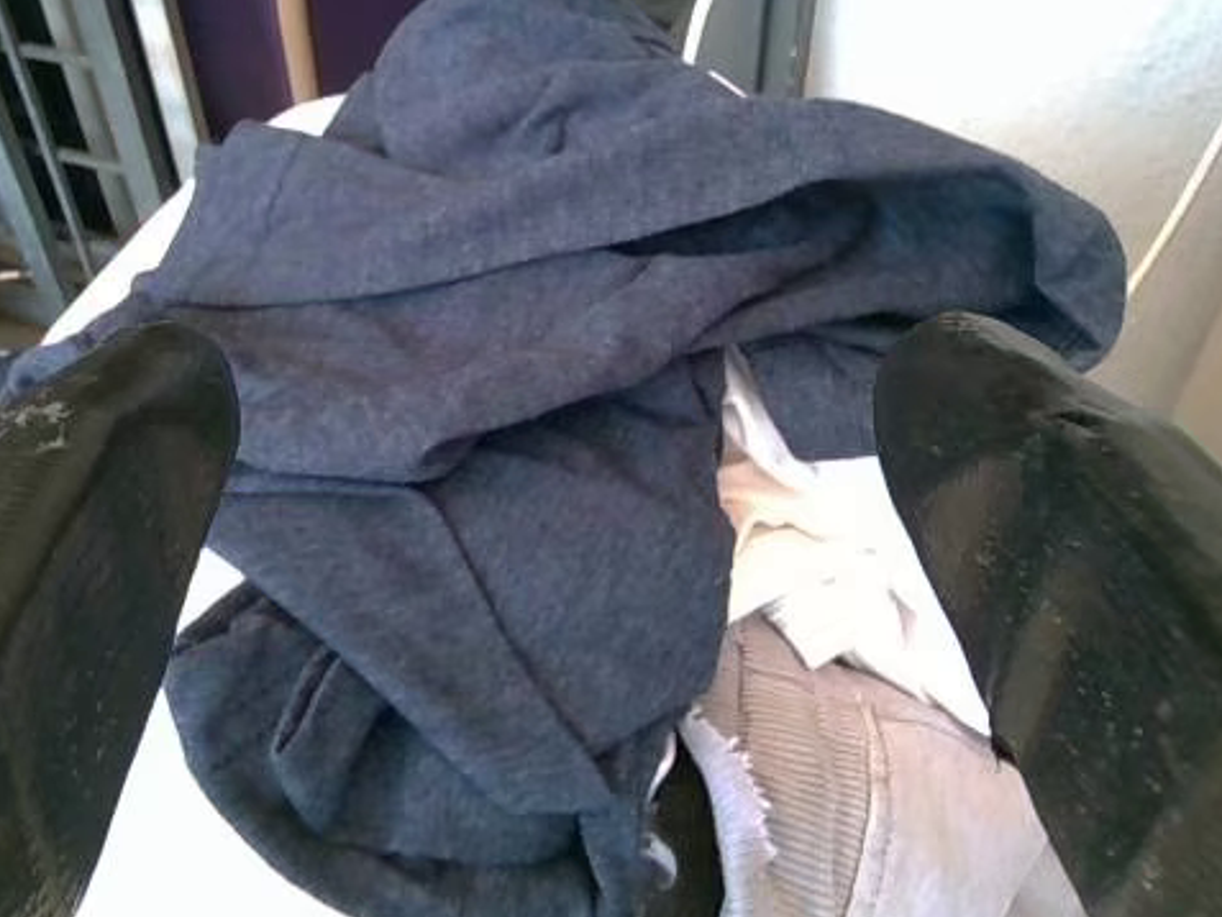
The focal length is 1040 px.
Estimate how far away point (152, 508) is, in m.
0.08
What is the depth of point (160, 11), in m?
1.08
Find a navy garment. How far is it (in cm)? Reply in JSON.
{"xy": [567, 298], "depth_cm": 20.4}
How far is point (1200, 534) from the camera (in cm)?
6.2
